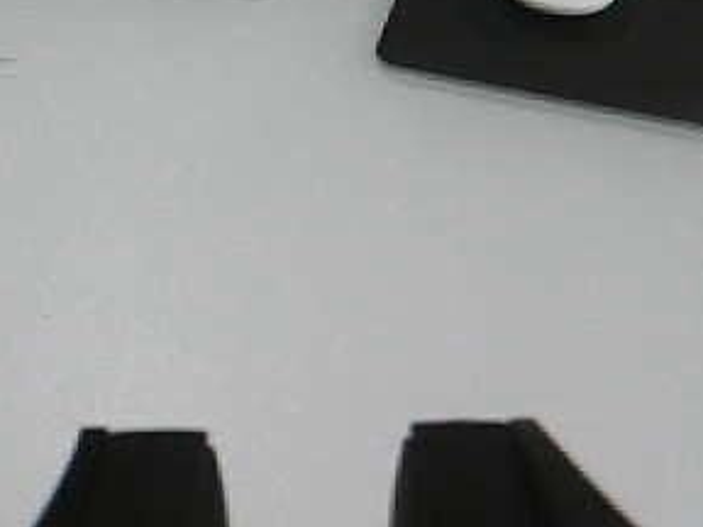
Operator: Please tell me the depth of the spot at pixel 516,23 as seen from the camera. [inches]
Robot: 21.3
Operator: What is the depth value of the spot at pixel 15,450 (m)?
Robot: 0.380
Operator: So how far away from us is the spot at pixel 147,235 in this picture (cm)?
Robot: 44.5
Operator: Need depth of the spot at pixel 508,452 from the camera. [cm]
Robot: 10.9
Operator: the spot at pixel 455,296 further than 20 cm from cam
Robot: yep
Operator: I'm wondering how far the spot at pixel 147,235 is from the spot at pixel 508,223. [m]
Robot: 0.137
